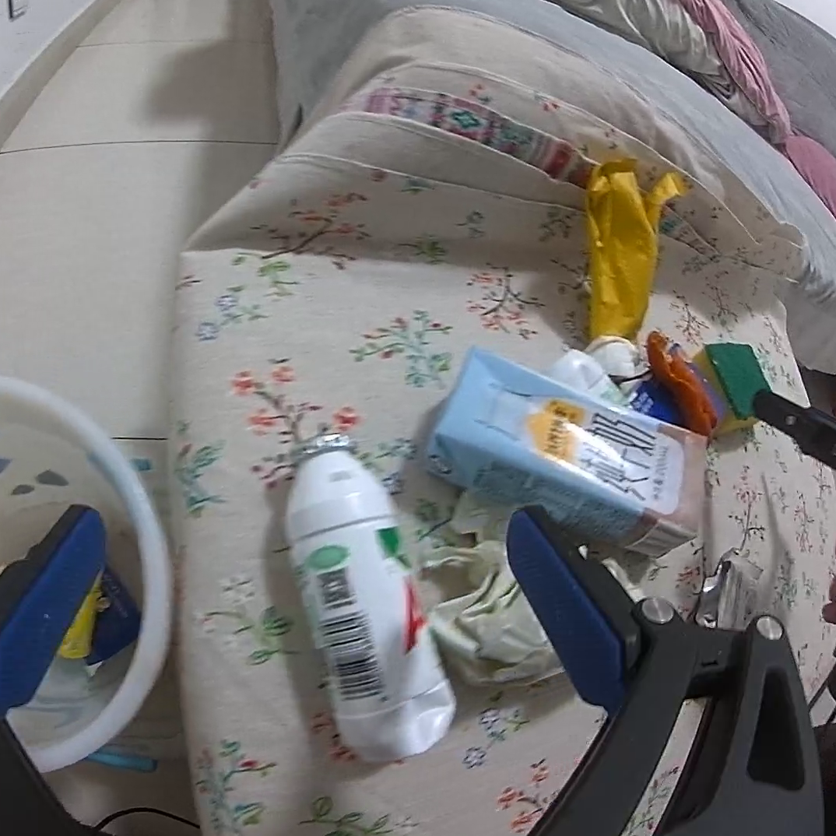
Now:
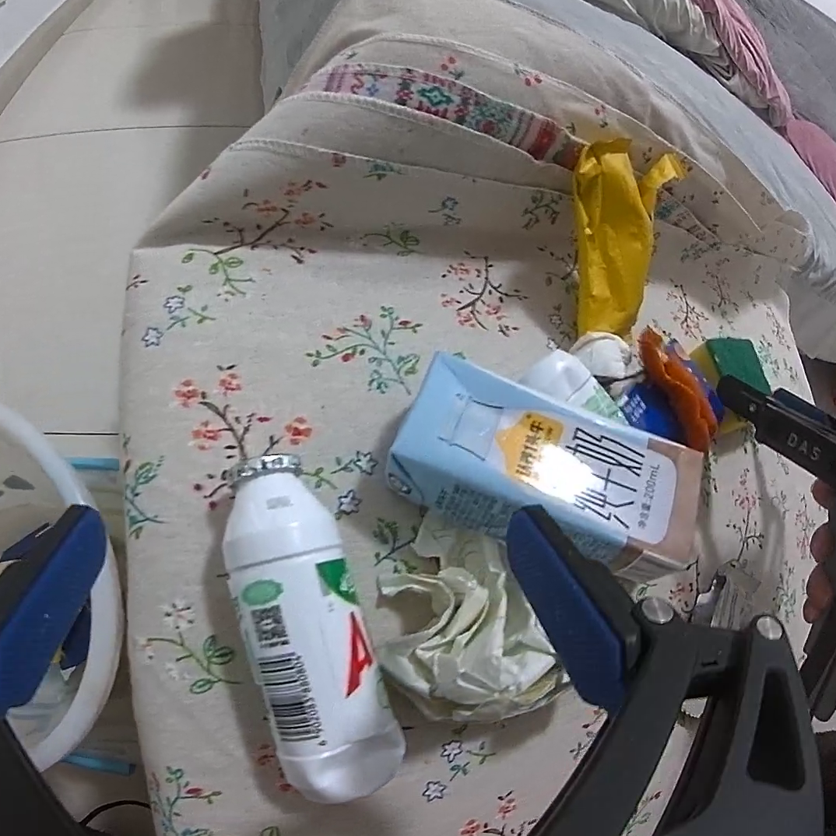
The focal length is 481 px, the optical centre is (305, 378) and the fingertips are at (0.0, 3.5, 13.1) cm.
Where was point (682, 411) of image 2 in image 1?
[686, 406]
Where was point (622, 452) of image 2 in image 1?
[635, 435]
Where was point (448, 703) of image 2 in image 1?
[492, 662]
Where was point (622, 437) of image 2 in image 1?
[635, 422]
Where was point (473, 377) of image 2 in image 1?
[504, 369]
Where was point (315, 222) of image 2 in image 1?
[354, 232]
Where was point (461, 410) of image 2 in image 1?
[495, 397]
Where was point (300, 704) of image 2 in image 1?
[364, 661]
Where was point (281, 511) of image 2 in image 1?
[342, 483]
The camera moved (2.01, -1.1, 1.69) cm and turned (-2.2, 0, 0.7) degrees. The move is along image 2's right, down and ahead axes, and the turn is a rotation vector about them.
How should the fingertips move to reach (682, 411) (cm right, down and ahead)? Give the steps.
Match in image 1: (686, 406)
Lens distortion: noticeable, but triangulation still works here
With the camera's turn undone = (686, 406) rotated by (2.2, 0, -0.7) degrees = (686, 383)
Disparity in y = 383 - 411 = -28 px
Pixels from centre = 383 - 378 = 5 px
Depth = (focal length * move down - pixels from centre * move ahead) / disparity = (481 * (-1.1) - 5 * 1.69) / (-28) = (-529.1 - 8.45) / (-28) = -537.55 / (-28) = 19.2 cm
Right of the camera ≈ 19.6 cm
Down from the camera ≈ 1.7 cm
From the fingertips = (right, down, depth) - fingertips = (19.6, 1.7, 19.2) - (0.0, 3.5, 13.1) = (19.6, -1.8, 6.1) cm
Between the fingers? no
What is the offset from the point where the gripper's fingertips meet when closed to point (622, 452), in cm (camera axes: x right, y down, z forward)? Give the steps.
Match in image 1: (635, 435)
Lens distortion: noticeable, but triangulation still works here
With the camera's turn undone = (635, 435) rotated by (2.2, 0, -0.7) degrees = (634, 412)
Disparity in y = 412 - 452 = -40 px
Pixels from centre = 412 - 378 = 34 px
Depth = (focal length * move down - pixels from centre * move ahead) / disparity = (481 * (-1.1) - 34 * 1.69) / (-40) = (-529.1 - 57.46) / (-40) = -586.56 / (-40) = 14.7 cm
Right of the camera ≈ 11.7 cm
Down from the camera ≈ 2.7 cm
From the fingertips = (right, down, depth) - fingertips = (11.7, 2.7, 14.7) - (0.0, 3.5, 13.1) = (11.7, -0.8, 1.6) cm
Between the fingers? no
